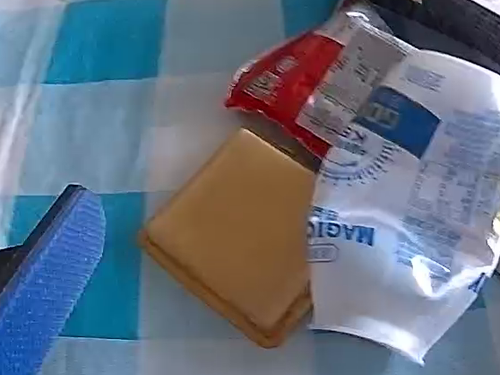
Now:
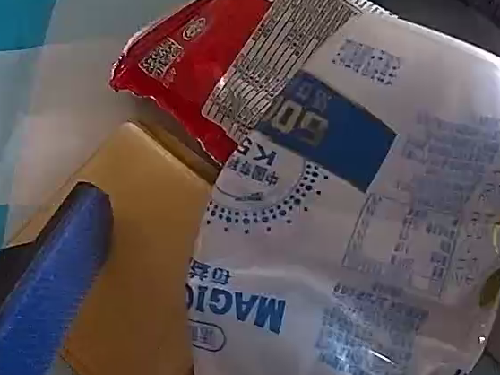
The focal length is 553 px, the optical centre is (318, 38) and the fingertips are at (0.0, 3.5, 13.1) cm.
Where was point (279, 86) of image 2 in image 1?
[356, 100]
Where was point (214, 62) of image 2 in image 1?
[304, 87]
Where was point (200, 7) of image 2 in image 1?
[289, 49]
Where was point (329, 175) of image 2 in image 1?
[399, 148]
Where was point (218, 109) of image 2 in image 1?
[309, 119]
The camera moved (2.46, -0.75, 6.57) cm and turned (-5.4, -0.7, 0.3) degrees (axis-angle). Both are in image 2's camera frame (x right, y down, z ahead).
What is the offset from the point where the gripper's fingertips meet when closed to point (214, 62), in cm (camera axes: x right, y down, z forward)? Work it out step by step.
Match in image 1: (304, 87)
Lens distortion: small
Without the rotation = (304, 87) rotated by (5.4, 0.7, -0.3) degrees = (311, 35)
Parallax in x = 311 - 214 = 97 px
Pixels from centre = 311 - 318 = -7 px
Depth = (focal length * move right - pixels from centre * move ahead) / parallax = (553 * 2.46 - (-7) * 6.57) / 97 = (1360.38 - (-45.99)) / 97 = 1406.37 / 97 = 14.5 cm
Right of the camera = (x - centre x) * depth / focal length = (214 - 318) * 14.5 / 553 = -2.7 cm
Down from the camera = (y - centre y) * depth / focal length = (62 - 38) * 14.5 / 553 = 0.6 cm
Offset = (right, down, depth) - fingertips = (-2.7, 0.6, 14.5) - (0.0, 3.5, 13.1) = (-2.7, -2.9, 1.4) cm
If I closed now, would that point be between the fingertips? no
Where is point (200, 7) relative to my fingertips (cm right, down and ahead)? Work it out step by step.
Match in image 1: (289, 49)
Lens distortion: small
Without the rotation = (289, 49) rotated by (5.4, 0.7, -0.3) degrees = (296, -3)
Parallax in x = 296 - 200 = 96 px
Pixels from centre = 296 - 318 = -22 px
Depth = (focal length * move right - pixels from centre * move ahead) / parallax = (553 * 2.46 - (-22) * 6.57) / 96 = (1360.38 - (-144.54)) / 96 = 1504.92 / 96 = 15.7 cm
Right of the camera = (x - centre x) * depth / focal length = (200 - 318) * 15.7 / 553 = -3.4 cm
Down from the camera = (y - centre y) * depth / focal length = (7 - 38) * 15.7 / 553 = -0.9 cm
Offset = (right, down, depth) - fingertips = (-3.4, -0.9, 15.7) - (0.0, 3.5, 13.1) = (-3.4, -4.4, 2.6) cm
If I closed now, would that point be between the fingertips? no
